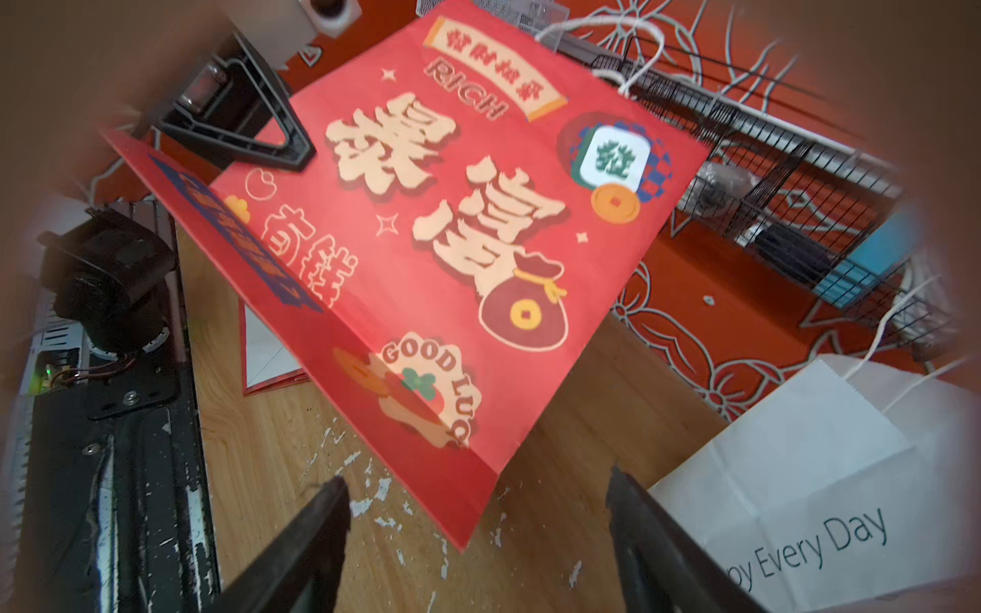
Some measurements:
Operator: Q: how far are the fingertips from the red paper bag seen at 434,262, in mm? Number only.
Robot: 108
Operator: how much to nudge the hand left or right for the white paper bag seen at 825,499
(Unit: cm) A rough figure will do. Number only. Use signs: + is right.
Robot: 28
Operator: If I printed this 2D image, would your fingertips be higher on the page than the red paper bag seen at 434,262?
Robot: no
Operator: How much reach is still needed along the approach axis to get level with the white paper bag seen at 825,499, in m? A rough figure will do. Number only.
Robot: 0.12
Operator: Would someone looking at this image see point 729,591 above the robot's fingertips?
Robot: no
